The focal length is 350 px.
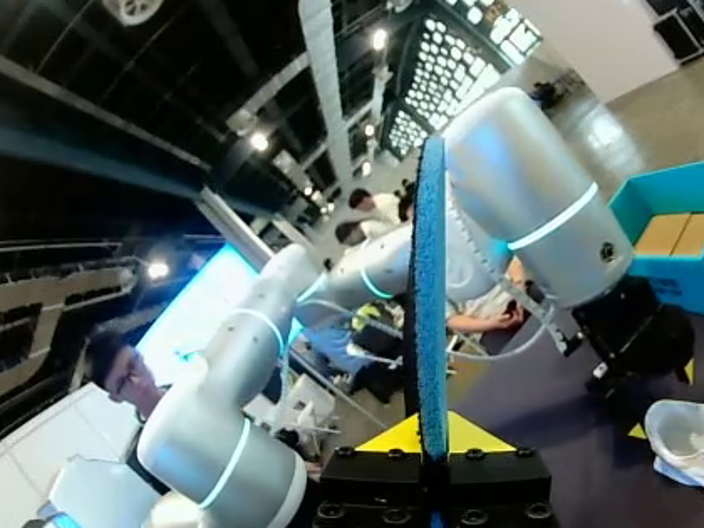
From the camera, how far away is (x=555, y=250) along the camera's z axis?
24.0 cm

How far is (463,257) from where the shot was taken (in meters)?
0.325

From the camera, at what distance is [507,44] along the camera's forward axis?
5518 millimetres

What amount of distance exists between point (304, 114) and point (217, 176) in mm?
2241

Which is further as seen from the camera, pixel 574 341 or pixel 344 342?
pixel 344 342

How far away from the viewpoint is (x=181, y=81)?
4.507 meters

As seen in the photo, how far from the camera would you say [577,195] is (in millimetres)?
227

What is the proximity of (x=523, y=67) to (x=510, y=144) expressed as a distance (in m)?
7.416

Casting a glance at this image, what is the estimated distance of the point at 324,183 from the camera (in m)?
7.867

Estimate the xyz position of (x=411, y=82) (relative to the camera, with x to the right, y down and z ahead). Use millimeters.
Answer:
(1153, -4166, 7282)

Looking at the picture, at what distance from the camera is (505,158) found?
0.783 ft

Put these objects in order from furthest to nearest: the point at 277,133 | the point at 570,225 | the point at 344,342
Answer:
the point at 277,133 > the point at 344,342 > the point at 570,225

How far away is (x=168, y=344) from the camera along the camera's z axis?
1708 millimetres

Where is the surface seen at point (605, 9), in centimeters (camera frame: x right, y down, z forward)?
(335.4, -394.3, 316.2)

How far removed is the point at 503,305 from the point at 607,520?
1241mm

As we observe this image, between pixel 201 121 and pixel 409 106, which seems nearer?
pixel 201 121

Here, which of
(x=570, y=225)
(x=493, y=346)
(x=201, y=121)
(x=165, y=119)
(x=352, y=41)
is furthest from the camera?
(x=352, y=41)

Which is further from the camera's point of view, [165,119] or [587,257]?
[165,119]

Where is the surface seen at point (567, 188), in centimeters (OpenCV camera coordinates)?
(16.0, -6.1, 22.8)

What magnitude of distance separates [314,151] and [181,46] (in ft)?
13.742

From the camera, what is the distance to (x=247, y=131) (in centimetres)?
640.2

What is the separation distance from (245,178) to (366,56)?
3674 mm

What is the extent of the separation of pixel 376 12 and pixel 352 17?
54.5 cm
